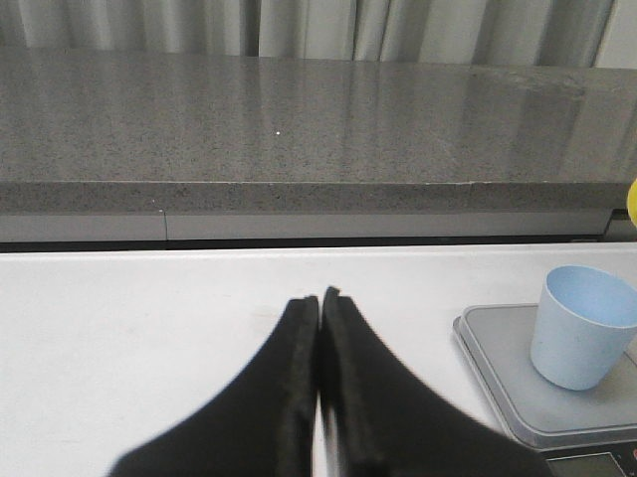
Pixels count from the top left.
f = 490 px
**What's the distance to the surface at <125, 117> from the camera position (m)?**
About 0.728 meters

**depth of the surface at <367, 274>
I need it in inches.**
About 23.1 inches

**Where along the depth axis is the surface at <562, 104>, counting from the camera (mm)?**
About 919 millimeters

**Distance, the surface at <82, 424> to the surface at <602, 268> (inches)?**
About 23.9 inches

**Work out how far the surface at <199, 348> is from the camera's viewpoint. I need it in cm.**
About 47.2 centimeters

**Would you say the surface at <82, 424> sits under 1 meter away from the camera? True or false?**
True

